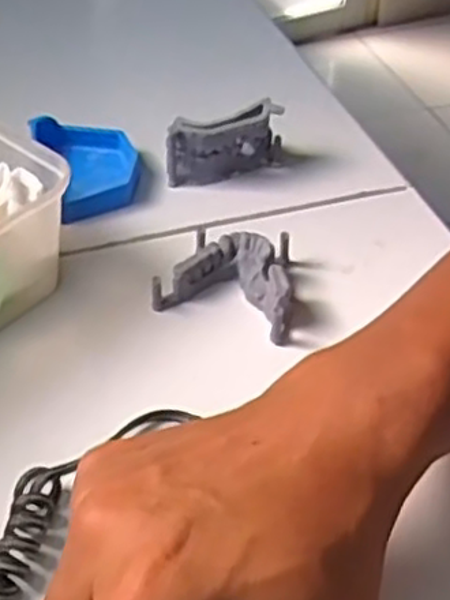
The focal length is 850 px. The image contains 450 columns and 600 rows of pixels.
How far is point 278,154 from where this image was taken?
1.766 feet

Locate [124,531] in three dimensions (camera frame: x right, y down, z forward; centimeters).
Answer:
(-2.8, 6.4, 24.4)

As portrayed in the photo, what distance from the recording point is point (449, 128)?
1.85m

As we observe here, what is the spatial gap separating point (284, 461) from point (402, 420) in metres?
0.05

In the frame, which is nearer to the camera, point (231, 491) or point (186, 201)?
point (231, 491)

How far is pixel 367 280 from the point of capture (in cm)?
45.9

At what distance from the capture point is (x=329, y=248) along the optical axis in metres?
0.48

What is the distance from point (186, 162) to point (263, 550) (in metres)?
0.31

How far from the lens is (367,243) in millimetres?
482

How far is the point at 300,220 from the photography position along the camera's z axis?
1.638 feet

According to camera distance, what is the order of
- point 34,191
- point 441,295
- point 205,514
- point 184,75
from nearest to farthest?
point 205,514 < point 441,295 < point 34,191 < point 184,75

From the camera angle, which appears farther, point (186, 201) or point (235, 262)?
point (186, 201)

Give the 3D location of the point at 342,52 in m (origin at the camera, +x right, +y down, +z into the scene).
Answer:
(0.295, -0.620, 2.104)

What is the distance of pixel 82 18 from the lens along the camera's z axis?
2.476 feet

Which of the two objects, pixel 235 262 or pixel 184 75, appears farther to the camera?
pixel 184 75

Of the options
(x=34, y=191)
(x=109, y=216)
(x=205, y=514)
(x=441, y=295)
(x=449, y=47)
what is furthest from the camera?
(x=449, y=47)

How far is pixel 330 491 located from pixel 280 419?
31 millimetres

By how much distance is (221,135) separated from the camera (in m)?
0.50

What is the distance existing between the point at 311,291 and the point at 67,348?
0.13 meters

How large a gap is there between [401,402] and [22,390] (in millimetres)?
202

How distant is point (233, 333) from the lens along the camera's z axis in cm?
43.9

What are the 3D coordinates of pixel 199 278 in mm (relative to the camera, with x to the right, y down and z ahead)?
(-13, -12, 444)

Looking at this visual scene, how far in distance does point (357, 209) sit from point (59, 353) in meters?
0.20
